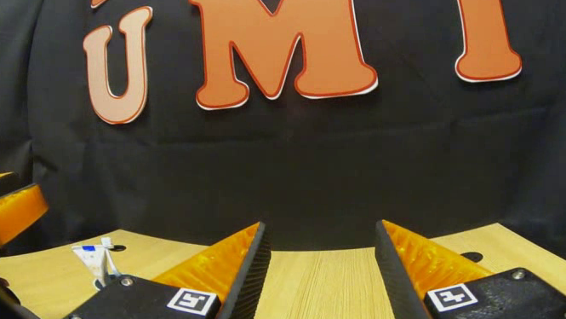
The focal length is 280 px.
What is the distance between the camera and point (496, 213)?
17.93 inches

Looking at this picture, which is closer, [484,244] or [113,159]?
[484,244]

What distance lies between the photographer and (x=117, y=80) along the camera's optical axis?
557 mm

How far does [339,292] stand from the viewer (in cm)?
40.1

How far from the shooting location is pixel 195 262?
0.114m

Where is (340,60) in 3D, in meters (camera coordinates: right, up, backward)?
(0.097, 0.189, -0.425)

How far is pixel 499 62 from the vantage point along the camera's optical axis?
0.352 metres

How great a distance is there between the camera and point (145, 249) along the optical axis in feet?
2.065

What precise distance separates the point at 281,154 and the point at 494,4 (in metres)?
0.536

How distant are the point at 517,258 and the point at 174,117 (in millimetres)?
734

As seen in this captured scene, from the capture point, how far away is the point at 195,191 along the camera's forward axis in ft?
1.945

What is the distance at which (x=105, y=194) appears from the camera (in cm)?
68.8

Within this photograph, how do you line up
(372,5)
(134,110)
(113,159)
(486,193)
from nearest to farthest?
(372,5)
(486,193)
(134,110)
(113,159)

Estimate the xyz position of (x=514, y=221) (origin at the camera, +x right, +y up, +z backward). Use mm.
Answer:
(513, -199, -446)

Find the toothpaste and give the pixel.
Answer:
(92,259)

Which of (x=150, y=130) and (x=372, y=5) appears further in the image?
(x=150, y=130)

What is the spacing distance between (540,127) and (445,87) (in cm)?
26.0

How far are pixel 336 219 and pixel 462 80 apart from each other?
15.29 inches
